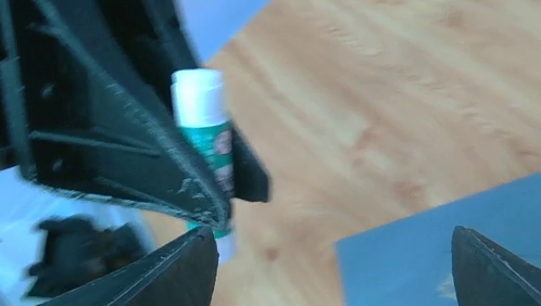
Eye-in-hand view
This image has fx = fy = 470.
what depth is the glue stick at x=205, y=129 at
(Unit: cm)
17.4
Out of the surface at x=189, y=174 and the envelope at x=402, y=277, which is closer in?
surface at x=189, y=174
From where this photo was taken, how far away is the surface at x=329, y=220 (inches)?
19.9
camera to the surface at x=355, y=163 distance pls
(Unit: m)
0.522
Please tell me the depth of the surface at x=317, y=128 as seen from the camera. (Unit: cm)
57.5
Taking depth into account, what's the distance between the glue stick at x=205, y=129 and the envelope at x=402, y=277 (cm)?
32.3
